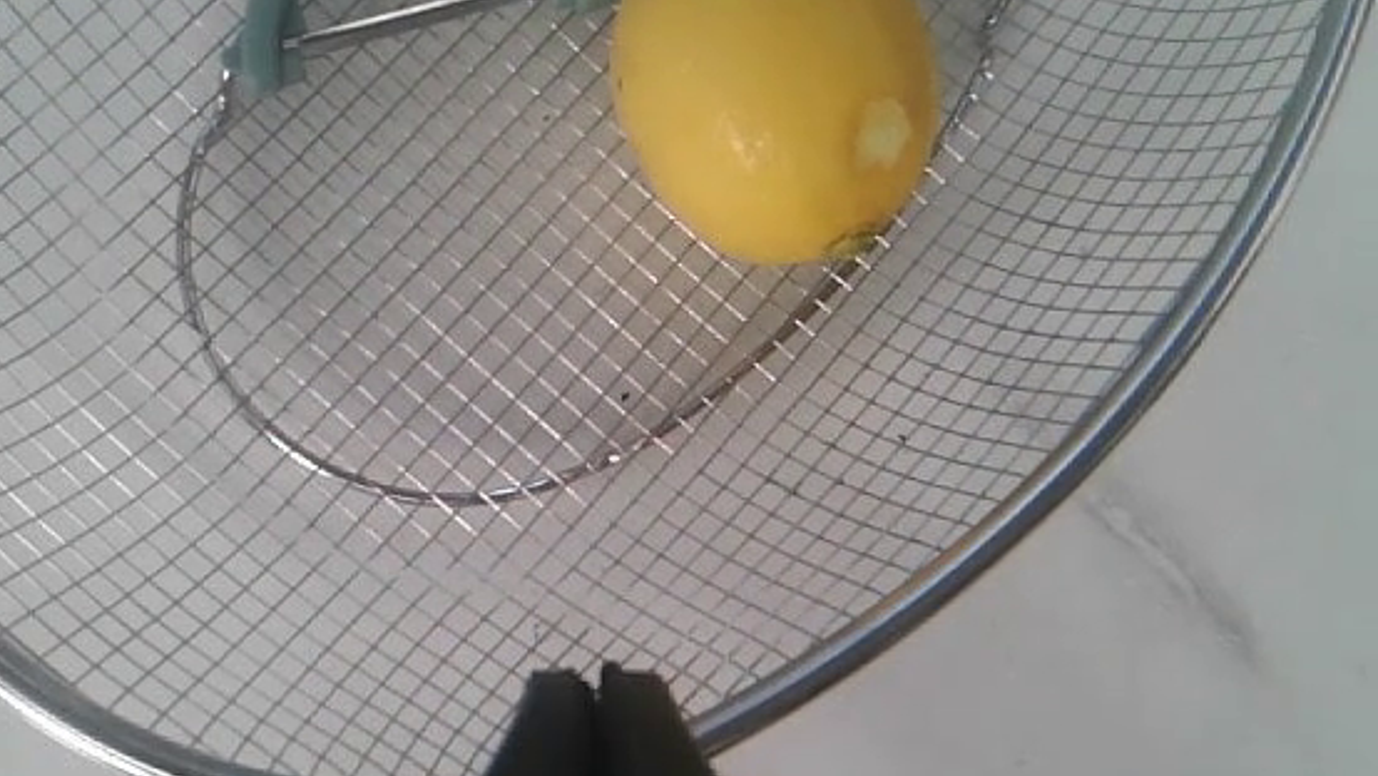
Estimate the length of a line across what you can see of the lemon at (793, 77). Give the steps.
Physical size ≈ 5.4 cm
Edge pixels: (638, 155), (918, 15)
Apparent size = √((918 - 638)² + (155 - 15)²) = 313 px
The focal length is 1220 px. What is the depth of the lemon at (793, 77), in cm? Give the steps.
Depth = focal length × physical size / apparent size = 1220 × 5.4 / 313 = 21.0 cm
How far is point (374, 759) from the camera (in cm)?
24.5
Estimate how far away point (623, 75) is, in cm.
22.5
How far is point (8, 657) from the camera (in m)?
0.173
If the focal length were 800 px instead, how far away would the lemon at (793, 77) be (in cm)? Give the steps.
Depth = focal length × physical size / apparent size = 800 × 5.4 / 313 = 13.8 cm
